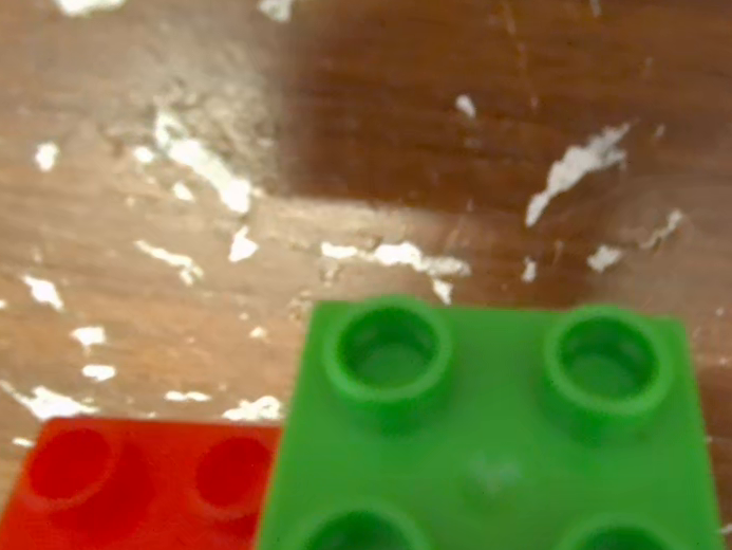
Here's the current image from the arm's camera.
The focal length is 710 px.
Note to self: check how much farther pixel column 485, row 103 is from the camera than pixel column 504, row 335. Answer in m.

about 0.030 metres

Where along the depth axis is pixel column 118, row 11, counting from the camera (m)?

about 0.092 metres

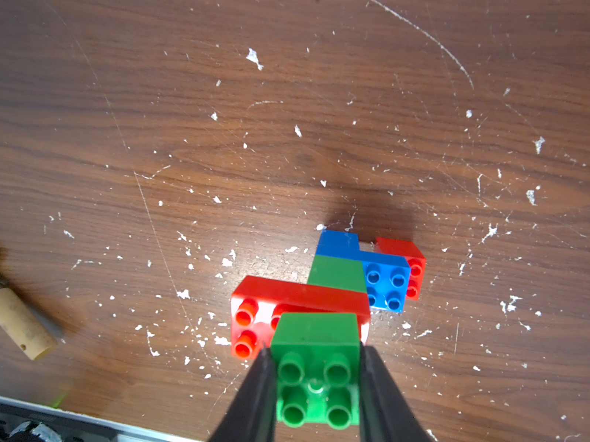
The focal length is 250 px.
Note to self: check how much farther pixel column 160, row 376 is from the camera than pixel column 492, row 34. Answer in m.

about 0.127 metres

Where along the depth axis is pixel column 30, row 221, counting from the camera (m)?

about 0.271 metres

